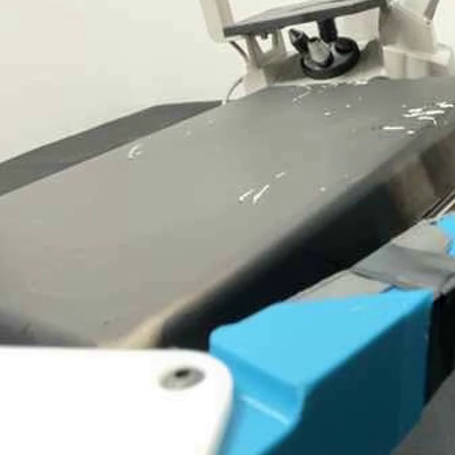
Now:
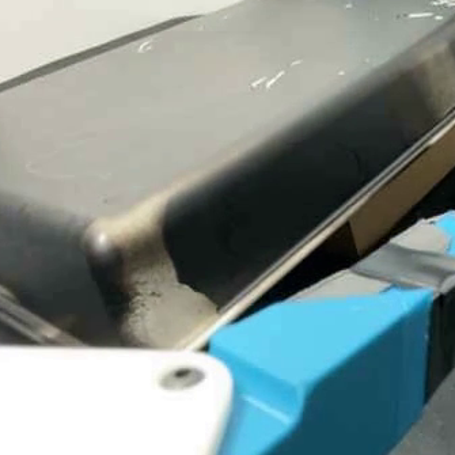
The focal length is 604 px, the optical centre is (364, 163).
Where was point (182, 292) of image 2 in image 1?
hidden
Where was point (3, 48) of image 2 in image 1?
out of view
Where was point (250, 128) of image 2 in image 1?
[240, 245]
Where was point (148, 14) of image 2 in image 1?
[131, 102]
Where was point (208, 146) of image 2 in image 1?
[201, 263]
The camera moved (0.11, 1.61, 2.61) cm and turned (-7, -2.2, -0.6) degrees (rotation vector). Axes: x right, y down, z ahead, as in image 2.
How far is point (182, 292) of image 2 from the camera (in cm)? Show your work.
In image 1: hidden, so can't triangulate
Estimated depth ≈ 19.7 cm
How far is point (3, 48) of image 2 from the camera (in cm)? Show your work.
In image 1: out of view, so can't triangulate
Estimated depth ≈ 111.5 cm
